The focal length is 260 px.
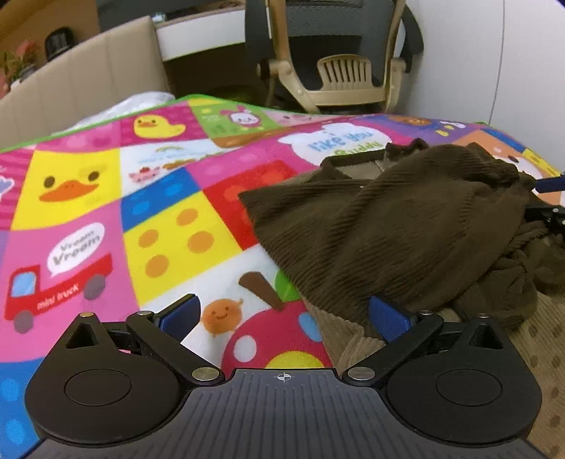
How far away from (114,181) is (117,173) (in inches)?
0.88

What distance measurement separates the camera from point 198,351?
151 millimetres

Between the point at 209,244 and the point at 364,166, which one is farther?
the point at 364,166

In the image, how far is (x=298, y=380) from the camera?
59 millimetres

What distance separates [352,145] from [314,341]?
25.0 centimetres

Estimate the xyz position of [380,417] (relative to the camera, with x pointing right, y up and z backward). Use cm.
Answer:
(2.1, -3.9, -4.4)

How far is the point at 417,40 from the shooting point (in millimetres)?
646

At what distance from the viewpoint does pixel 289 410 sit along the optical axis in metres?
0.048

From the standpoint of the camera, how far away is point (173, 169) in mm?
379

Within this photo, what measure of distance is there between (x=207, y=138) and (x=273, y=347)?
0.479m

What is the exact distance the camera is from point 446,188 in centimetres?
18.3

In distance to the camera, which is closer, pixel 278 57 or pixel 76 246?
pixel 76 246

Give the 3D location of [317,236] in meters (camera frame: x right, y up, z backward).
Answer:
(0.023, -0.001, -0.181)

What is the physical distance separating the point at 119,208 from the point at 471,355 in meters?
0.337

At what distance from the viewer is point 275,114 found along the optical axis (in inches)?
26.58

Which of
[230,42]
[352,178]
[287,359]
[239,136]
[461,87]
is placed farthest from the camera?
[230,42]

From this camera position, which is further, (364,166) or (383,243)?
(364,166)

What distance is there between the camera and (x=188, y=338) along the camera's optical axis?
0.157m

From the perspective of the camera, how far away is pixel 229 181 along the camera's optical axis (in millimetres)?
267

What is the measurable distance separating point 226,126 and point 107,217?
1.306 ft

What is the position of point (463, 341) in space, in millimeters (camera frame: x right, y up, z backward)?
(58, -35, -65)

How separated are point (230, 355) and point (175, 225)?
13.6 cm

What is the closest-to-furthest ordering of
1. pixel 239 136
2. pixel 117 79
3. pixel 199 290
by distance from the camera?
pixel 199 290 → pixel 239 136 → pixel 117 79
